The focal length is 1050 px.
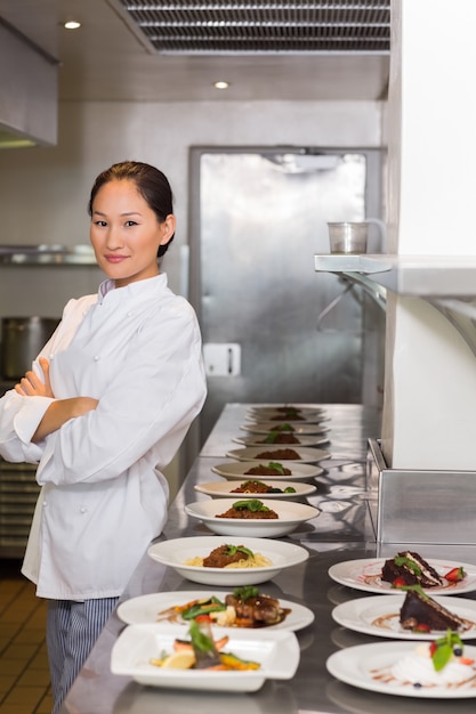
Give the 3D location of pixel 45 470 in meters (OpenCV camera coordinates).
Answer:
(-0.42, 0.25, 2.31)

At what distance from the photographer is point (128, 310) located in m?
2.48

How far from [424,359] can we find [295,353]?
403 cm

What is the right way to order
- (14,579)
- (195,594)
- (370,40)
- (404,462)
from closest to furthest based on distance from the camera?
1. (195,594)
2. (404,462)
3. (370,40)
4. (14,579)

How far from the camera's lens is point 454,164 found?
7.88 ft

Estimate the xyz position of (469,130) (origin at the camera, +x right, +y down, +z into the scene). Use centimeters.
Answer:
(53, -51, 239)

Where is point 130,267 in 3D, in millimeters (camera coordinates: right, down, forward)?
(-251, -210, 2465)

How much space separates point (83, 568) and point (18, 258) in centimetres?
413

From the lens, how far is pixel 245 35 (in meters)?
4.57

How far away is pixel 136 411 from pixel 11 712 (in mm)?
2177

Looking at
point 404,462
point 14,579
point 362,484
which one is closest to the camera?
point 404,462

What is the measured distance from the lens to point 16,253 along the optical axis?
6.27 meters

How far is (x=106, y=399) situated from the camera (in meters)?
2.29

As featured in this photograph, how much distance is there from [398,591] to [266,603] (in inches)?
12.2

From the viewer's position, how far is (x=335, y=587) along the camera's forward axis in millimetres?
2090

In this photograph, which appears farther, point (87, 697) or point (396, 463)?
point (396, 463)

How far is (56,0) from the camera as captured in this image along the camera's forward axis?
12.7ft

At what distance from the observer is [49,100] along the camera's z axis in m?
4.93

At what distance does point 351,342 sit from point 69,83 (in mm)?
2258

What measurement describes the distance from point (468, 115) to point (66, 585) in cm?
141

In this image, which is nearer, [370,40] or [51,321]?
[370,40]

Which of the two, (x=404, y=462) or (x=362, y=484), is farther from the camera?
(x=362, y=484)

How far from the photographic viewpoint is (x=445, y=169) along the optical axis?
7.88ft
